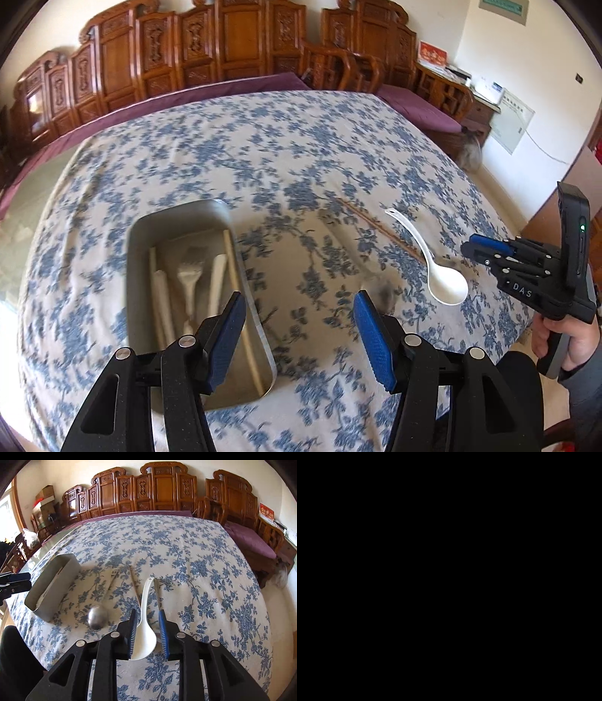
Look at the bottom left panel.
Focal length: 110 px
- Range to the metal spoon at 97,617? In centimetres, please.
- 20.3 centimetres or so.
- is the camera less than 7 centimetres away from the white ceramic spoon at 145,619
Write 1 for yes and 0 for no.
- 0
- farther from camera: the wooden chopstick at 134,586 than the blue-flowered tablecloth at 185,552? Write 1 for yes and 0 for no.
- 0
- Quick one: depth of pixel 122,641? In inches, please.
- I'd estimate 2.9 inches.
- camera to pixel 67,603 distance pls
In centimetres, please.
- Depth: 23.0 centimetres.
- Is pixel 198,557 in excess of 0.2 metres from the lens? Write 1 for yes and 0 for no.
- 1
